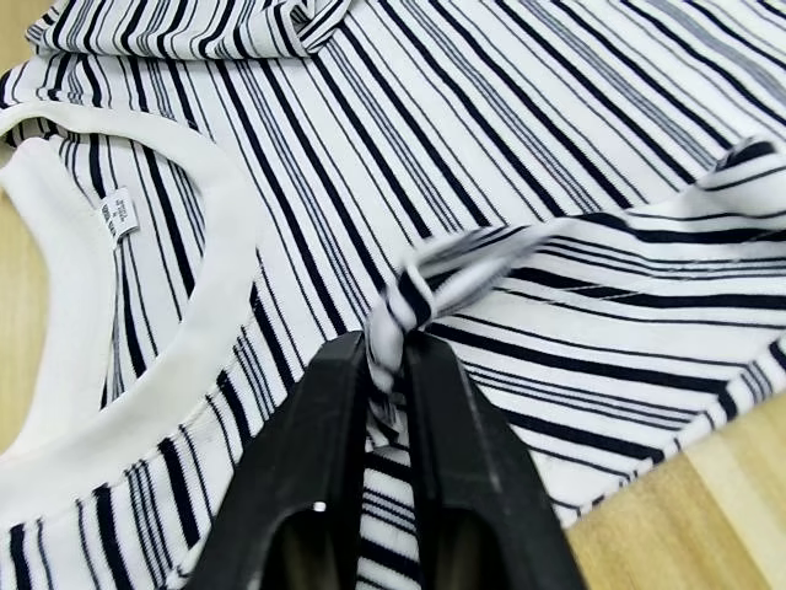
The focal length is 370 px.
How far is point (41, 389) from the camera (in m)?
0.117
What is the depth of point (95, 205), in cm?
14.4
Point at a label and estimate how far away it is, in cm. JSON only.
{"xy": [120, 220], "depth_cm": 13.9}
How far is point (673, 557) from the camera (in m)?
0.079
